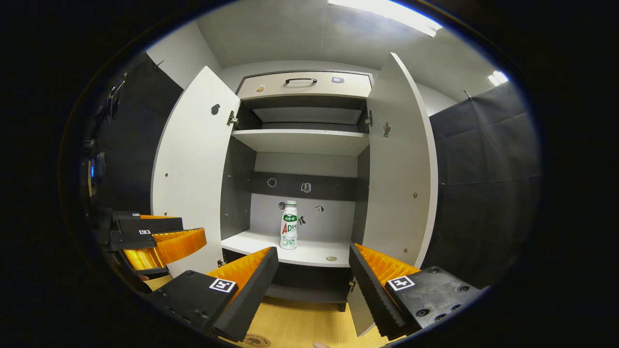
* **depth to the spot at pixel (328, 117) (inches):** 25
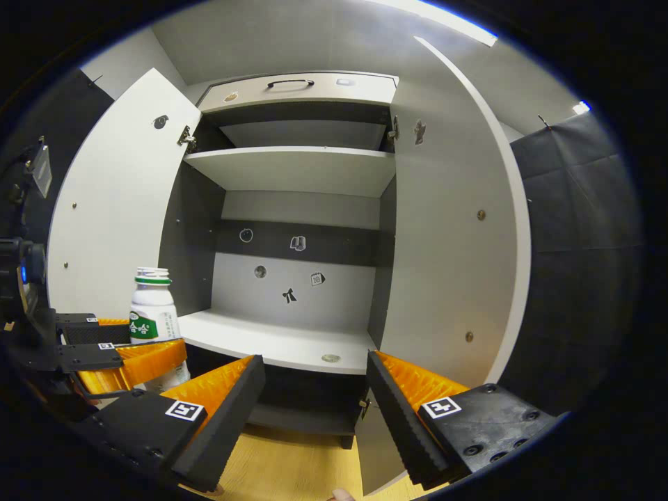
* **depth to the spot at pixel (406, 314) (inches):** 11
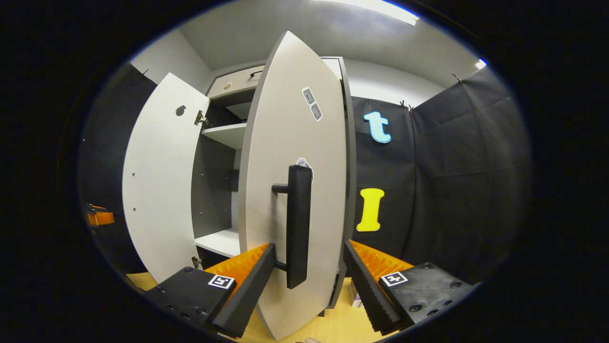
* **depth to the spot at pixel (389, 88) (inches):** 41
